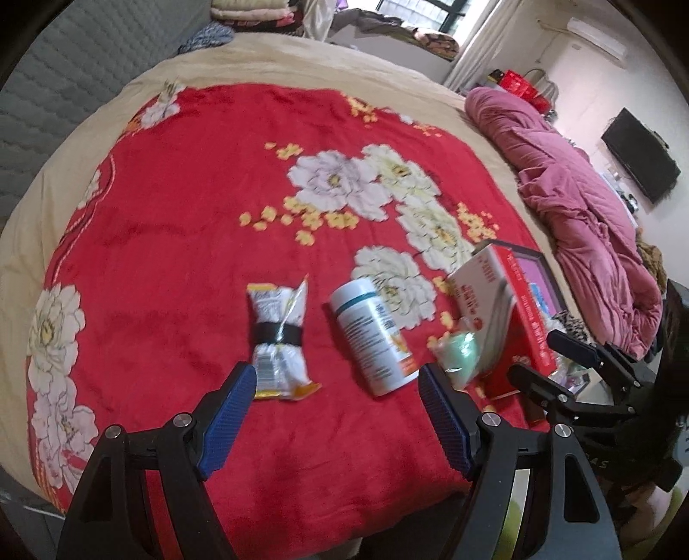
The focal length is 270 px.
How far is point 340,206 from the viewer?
354 millimetres

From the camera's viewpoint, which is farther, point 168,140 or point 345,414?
point 168,140

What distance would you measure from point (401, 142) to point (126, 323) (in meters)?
0.59

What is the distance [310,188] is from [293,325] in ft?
0.72

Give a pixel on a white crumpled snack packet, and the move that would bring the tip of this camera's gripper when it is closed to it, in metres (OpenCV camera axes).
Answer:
(277, 338), offset (-0.052, 0.002, 0.086)

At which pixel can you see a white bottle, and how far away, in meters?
(372, 336), 0.235 meters

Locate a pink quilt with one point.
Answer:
(572, 202)

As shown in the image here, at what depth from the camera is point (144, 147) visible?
296mm

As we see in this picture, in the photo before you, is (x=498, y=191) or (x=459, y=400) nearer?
(x=459, y=400)

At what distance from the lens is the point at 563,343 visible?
0.558 feet

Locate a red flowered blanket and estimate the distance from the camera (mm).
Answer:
(172, 241), 245 mm

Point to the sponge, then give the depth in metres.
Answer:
(458, 359), 0.262 metres

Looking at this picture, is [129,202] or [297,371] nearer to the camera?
[297,371]

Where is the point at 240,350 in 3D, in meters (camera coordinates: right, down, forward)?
(-0.087, 0.049, 0.218)

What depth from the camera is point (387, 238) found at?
1.137ft

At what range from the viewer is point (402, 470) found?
197 mm

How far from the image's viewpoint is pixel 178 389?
0.595 feet

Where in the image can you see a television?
[641, 159]

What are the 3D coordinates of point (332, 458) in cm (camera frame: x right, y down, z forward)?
(-0.6, 13.7, 19.3)

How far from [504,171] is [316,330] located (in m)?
0.91

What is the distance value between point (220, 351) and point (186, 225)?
6.09 inches

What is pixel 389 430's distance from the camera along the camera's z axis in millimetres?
222

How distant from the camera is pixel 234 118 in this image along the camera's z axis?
38.4 cm
